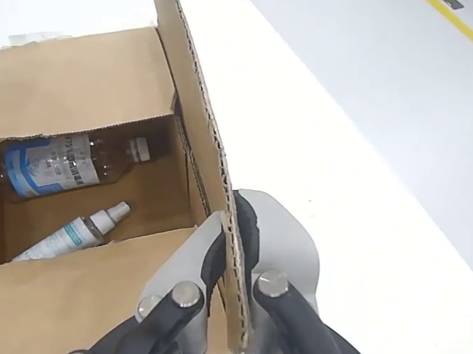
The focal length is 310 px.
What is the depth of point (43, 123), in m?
0.25
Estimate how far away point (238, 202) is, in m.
0.12
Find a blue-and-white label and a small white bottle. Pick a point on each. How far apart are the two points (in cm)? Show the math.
Blue-and-white label: at (58, 163), depth ≈ 33.3 cm
Small white bottle: at (81, 233), depth ≈ 33.4 cm
Gap across the image ≈ 8.1 cm
Depth gap = 33.4 − 33.3 = 0.1 cm
Total distance = √(gap across the image² + depth gap²) = √(8.1² + 0.1²) = 8.1 cm
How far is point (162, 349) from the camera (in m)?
0.07
